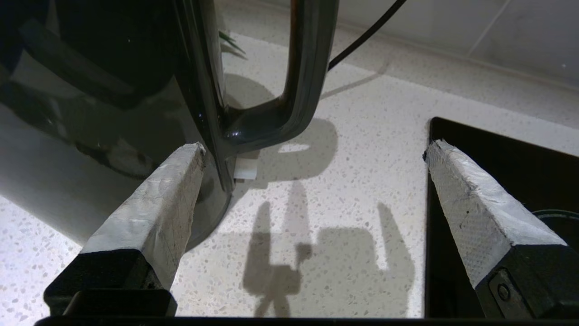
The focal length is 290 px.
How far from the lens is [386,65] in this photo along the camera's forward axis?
37.0cm

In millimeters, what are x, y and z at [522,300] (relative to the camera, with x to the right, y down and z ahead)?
(58, 33, 74)

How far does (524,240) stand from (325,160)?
0.239m

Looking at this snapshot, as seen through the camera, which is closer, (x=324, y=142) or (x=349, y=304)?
(x=349, y=304)

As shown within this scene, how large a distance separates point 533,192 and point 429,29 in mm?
215

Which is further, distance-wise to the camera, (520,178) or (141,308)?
(520,178)

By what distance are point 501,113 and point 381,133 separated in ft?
0.571

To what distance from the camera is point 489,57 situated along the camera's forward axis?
1.135 ft

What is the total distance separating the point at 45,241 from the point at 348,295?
9.92 inches

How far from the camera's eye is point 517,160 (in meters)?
0.340

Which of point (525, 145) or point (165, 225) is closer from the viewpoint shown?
point (165, 225)

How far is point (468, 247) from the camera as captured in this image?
3.86 inches

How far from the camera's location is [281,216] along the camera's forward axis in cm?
27.6

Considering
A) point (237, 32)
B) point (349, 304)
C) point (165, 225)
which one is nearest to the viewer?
point (165, 225)

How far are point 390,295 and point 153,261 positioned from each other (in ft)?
0.737

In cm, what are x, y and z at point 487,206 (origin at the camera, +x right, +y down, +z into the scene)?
(6.0, 1.1, 8.9)

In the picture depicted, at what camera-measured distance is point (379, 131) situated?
34.0 centimetres

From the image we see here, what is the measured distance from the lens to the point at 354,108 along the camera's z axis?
0.354 m

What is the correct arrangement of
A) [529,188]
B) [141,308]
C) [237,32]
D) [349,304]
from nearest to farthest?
1. [141,308]
2. [349,304]
3. [529,188]
4. [237,32]

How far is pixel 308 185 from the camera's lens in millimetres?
296

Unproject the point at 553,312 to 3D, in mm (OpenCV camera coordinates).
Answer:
(59, 32, 66)

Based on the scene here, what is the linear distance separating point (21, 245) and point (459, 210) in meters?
0.307

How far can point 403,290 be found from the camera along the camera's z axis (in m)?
0.255
